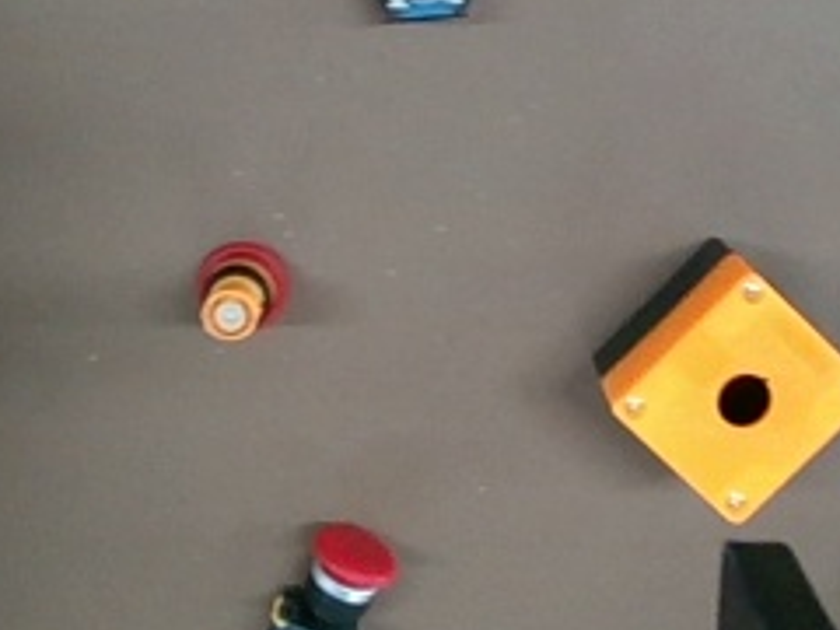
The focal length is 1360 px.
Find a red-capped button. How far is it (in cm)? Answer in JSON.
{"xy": [348, 554], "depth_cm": 57.7}
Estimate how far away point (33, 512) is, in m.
0.592
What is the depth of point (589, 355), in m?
0.587
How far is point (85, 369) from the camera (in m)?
0.583
